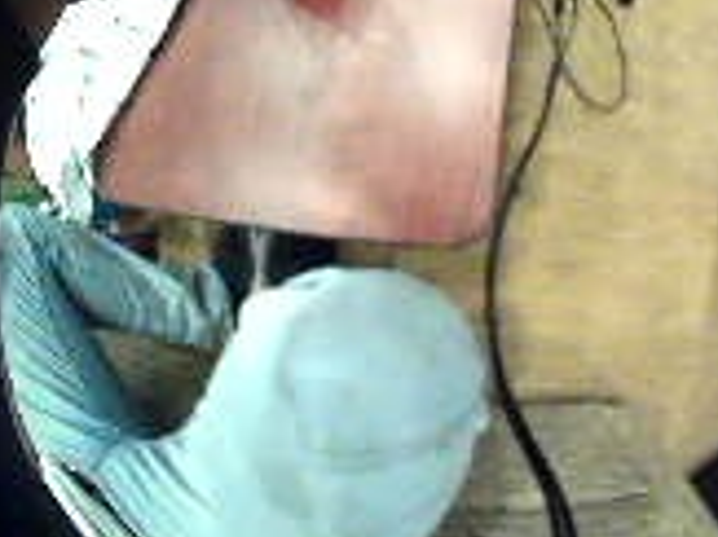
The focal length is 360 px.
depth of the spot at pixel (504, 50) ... 197 millimeters
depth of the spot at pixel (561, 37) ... 528 millimeters
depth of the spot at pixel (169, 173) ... 293 millimeters
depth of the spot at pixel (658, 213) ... 532 millimeters
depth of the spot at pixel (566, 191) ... 598 millimeters
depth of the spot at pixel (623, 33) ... 468 millimeters
